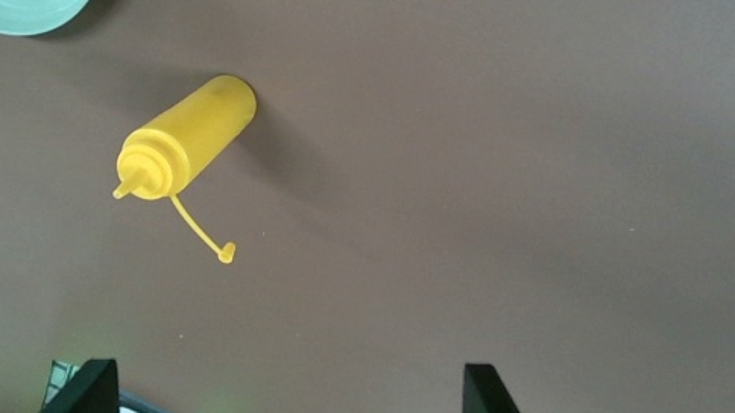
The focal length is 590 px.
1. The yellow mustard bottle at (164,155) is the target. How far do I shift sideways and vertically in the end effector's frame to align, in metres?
left 0.092 m, up 0.041 m
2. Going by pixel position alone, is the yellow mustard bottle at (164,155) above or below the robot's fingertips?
above
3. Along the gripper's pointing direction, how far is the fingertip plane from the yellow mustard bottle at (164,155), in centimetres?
20.4 cm
